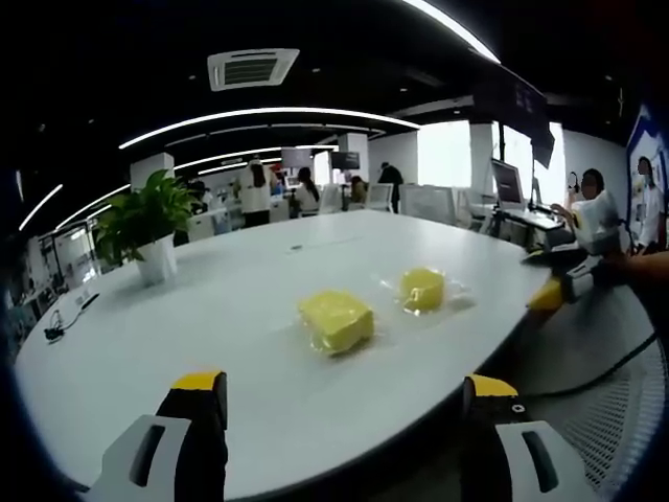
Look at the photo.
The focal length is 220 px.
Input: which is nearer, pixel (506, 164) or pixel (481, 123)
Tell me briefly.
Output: Pixel (506, 164) is closer to the camera.
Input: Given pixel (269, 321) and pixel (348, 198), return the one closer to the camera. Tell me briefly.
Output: Pixel (269, 321), I think.
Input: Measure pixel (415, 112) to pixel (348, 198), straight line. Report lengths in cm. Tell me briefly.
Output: Best guess: 266 centimetres.
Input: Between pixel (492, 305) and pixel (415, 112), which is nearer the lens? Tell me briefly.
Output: It looks like pixel (492, 305) is nearer.
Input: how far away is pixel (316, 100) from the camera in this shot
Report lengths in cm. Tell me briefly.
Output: Its depth is about 320 centimetres.
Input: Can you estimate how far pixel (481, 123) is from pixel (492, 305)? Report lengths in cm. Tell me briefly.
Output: It's about 518 centimetres.
